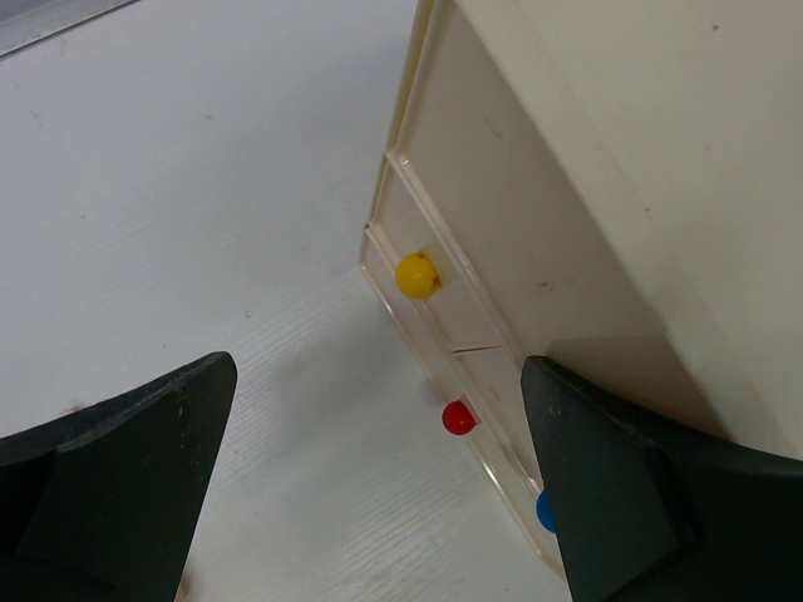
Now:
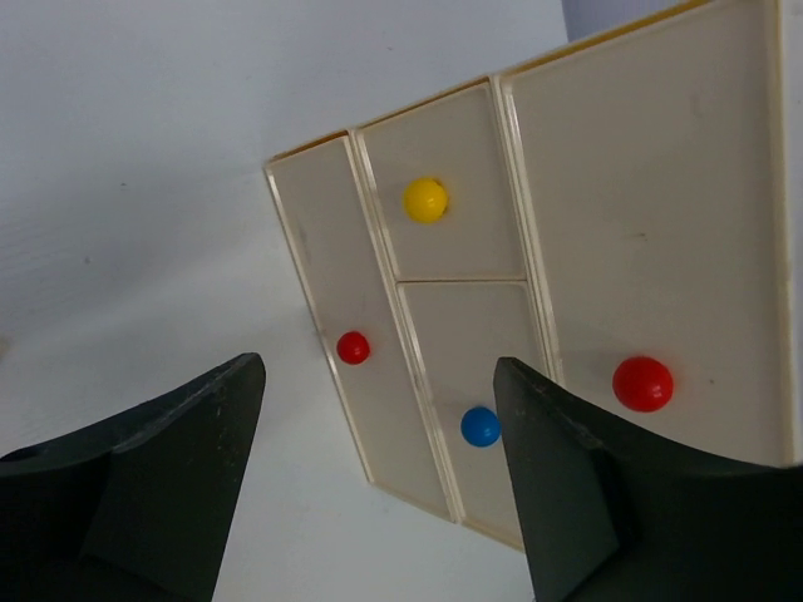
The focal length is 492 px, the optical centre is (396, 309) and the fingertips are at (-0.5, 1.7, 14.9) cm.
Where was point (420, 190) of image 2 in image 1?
[406, 269]
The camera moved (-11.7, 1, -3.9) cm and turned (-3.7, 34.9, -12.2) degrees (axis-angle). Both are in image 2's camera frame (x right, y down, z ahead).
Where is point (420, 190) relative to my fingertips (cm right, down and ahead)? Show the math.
In image 1: (406, 269)
Lens distortion: small
Without the rotation = (406, 269) rotated by (3.7, -34.9, 12.2) degrees = (84, 191)
Shift in x = 84 - 420 = -336 px
Pixels from centre = 84 - 396 = -312 px
Depth = (focal length * move right - pixels from centre * move ahead) / shift = (492 * (-11.7) - (-312) * (-3.9)) / (-336) = (-5756.4 - 1216.8) / (-336) = -6973.2 / (-336) = 20.8 cm
Right of the camera = (x - centre x) * depth / focal length = (420 - 396) * 20.8 / 492 = 1.0 cm
Down from the camera = (y - centre y) * depth / focal length = (190 - 309) * 20.8 / 492 = -5.0 cm
From the fingertips = (right, down, depth) - fingertips = (1.0, -5.0, 20.8) - (-0.5, 1.7, 14.9) = (1.5, -6.7, 5.9) cm
If I closed now, would that point be between the fingertips? no
